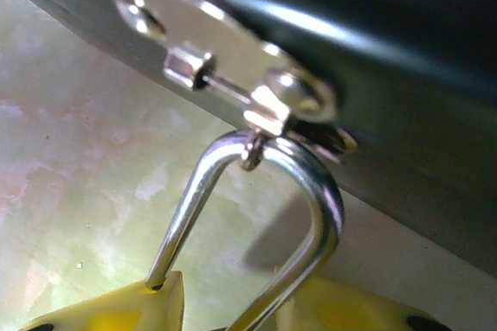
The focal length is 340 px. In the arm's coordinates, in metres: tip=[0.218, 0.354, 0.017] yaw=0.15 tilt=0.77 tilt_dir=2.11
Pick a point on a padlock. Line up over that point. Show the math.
Padlock: pixel (187, 214)
Where the gripper would land: (236, 282)
Error right in the picture ≈ 0.007 m (measured in the arm's xy plane; from this camera angle, the point appears left of the landing spot)
Error up in the picture ≈ 0.016 m
Picture right, in the arm's axes = (cos(yaw), sin(yaw)) = (cos(0.15), sin(0.15)) = (0.989, 0.149)
Picture up, in the arm's axes = (-sin(yaw), cos(yaw)) = (-0.149, 0.989)
Move = error right × picture right + error up × picture up = 0.007 × (0.989, 0.149) + 0.016 × (-0.149, 0.989) = (0.005, 0.017) m
New position = tip + move = (0.218, 0.354) + (0.005, 0.017) = (0.223, 0.371) m
Length of the move = √(0.005² + 0.017²) = 0.018 m
Lined up before moving (within 0.02 m)? 0.018 < 0.02, so yes
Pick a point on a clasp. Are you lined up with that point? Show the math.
Clasp: pixel (220, 75)
Where the gripper would land: (236, 282)
Error right in the picture ≈ 0.019 m (measured in the arm's xy plane; from this camera angle, the point appears left of the landing spot)
Error up in the picture ≈ 0.034 m
Picture right, in the arm's axes = (cos(yaw), sin(yaw)) = (cos(0.15), sin(0.15)) = (0.989, 0.149)
Picture up, in the arm's axes = (-sin(yaw), cos(yaw)) = (-0.149, 0.989)
Move = error right × picture right + error up × picture up = 0.019 × (0.989, 0.149) + 0.034 × (-0.149, 0.989) = (0.014, 0.036) m
New position = tip + move = (0.218, 0.354) + (0.014, 0.036) = (0.232, 0.390) m
Length of the move = √(0.014² + 0.036²) = 0.039 m
Lined up (within 0.02 m)? 0.039 ≥ 0.02, so no
